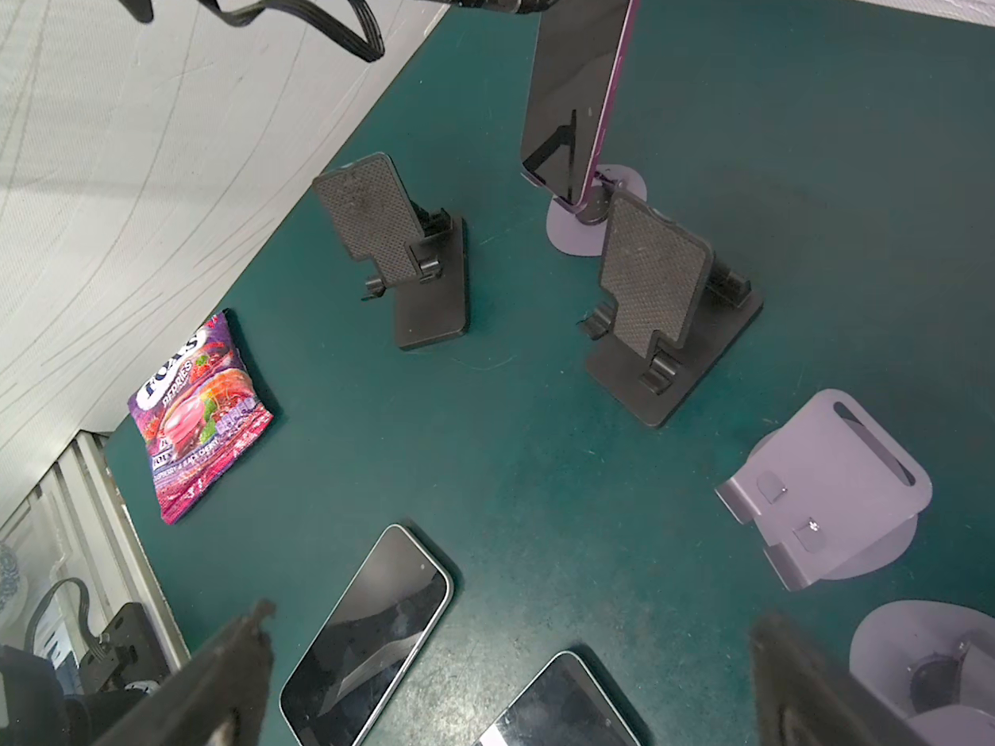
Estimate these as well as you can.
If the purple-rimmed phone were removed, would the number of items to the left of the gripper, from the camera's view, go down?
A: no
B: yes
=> A: no
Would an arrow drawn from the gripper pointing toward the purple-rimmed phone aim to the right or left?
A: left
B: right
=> B: right
